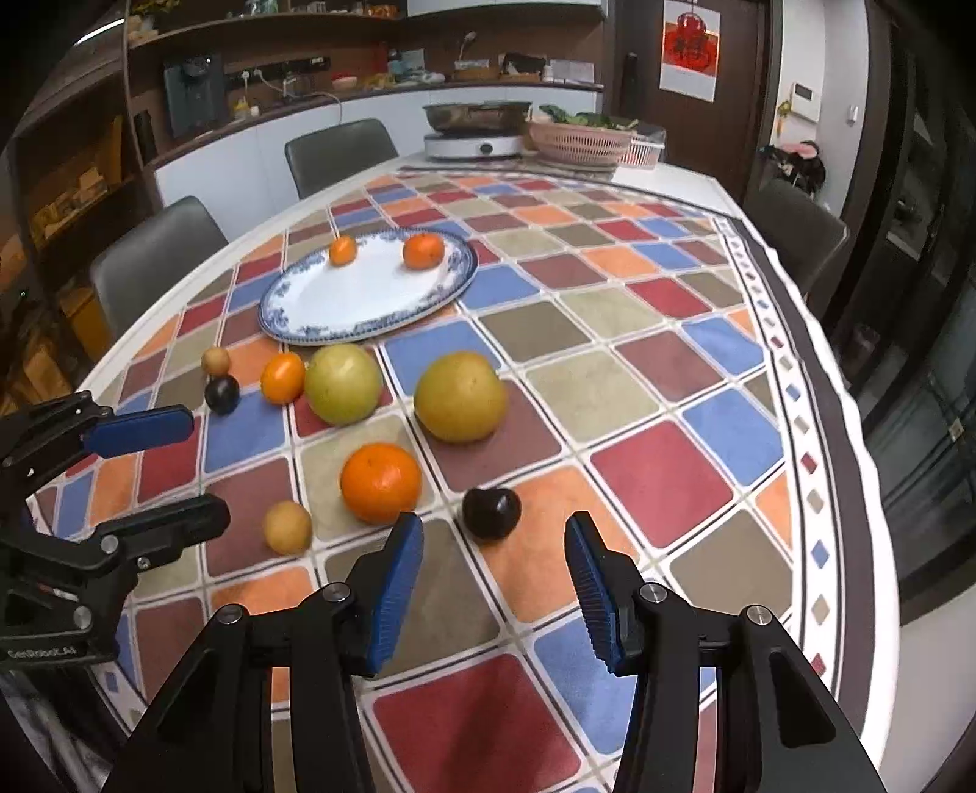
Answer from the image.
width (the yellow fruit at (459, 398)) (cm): 4.6
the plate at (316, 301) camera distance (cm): 31.6
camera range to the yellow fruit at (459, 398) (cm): 18.3
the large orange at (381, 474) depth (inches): 6.4
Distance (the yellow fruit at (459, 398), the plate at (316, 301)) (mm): 225
